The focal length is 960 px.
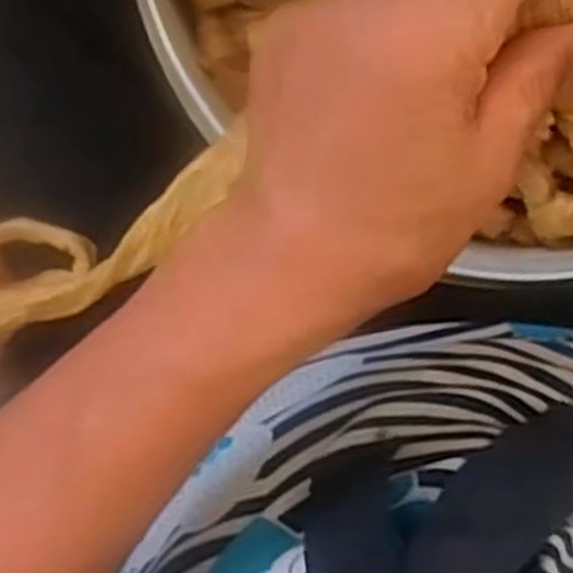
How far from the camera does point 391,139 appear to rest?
23.9cm

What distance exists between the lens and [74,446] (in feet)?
0.844

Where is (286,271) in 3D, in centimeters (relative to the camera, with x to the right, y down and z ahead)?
(0.0, -0.5, 25.3)

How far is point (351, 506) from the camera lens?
275 millimetres

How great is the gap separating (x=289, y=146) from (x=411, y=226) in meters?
0.040

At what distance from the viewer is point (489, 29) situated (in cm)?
23.5

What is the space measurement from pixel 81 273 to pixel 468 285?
0.515 feet

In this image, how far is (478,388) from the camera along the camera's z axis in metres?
0.319

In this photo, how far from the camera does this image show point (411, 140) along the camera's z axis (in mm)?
239

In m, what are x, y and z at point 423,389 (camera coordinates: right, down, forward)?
(0.046, 0.033, 0.324)

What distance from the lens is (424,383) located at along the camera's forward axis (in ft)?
1.071

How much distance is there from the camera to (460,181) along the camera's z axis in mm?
246

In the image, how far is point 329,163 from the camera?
24.6 cm

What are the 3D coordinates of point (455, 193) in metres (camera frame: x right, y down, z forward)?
(0.043, -0.024, 0.245)
